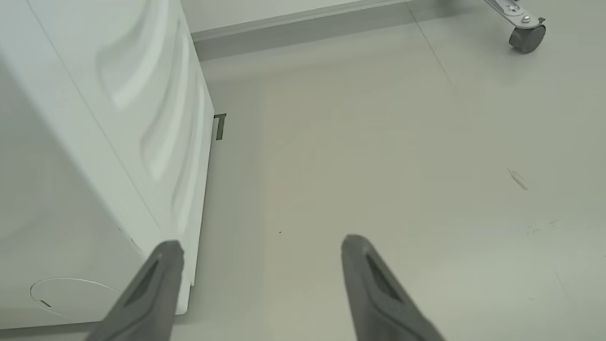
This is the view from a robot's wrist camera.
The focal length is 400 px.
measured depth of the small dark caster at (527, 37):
0.709 metres
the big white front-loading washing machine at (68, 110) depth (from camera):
0.270 metres
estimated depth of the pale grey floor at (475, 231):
0.515 metres
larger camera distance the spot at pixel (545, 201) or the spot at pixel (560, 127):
The spot at pixel (560, 127)
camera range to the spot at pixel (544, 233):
0.502 metres
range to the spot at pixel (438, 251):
0.500 metres
